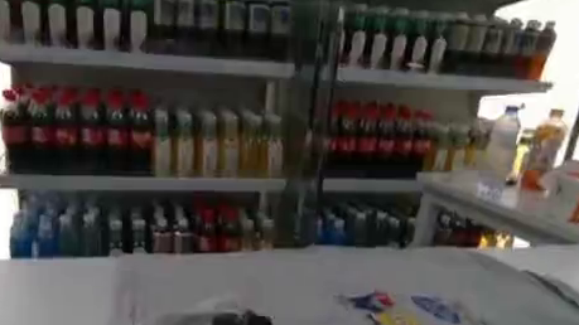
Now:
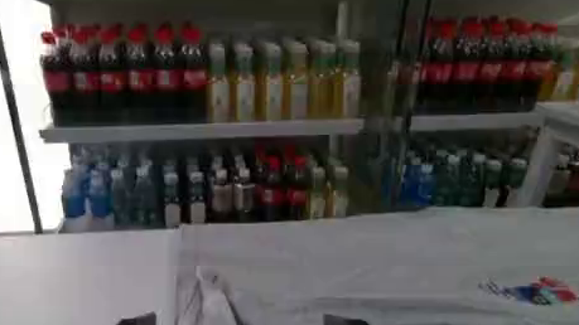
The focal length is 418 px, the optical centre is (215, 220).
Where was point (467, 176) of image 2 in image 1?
[372, 230]
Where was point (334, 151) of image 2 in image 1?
[264, 208]
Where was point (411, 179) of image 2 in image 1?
[327, 231]
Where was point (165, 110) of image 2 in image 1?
[113, 164]
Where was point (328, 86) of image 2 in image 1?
[256, 151]
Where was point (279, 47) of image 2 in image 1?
[215, 116]
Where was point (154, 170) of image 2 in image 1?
[100, 217]
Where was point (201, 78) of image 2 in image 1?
[146, 138]
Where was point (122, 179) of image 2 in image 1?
[70, 224]
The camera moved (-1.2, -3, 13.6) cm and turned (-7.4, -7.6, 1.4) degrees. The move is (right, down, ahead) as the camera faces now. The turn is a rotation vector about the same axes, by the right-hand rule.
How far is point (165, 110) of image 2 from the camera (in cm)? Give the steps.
Same point in image 1: (113, 164)
Lens distortion: small
Without the rotation = (113, 164) rotated by (7.4, 7.6, -1.4) degrees = (166, 112)
Parallax in y = 112 - 110 = 2 px, too small to triangulate
Estimated depth ≈ 113.4 cm
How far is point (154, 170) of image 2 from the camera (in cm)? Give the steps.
Same point in image 1: (100, 217)
Lens distortion: small
Without the rotation = (100, 217) rotated by (7.4, 7.6, -1.4) degrees = (157, 166)
Parallax in y = 166 - 170 = -4 px, too small to triangulate
Estimated depth ≈ 125.4 cm
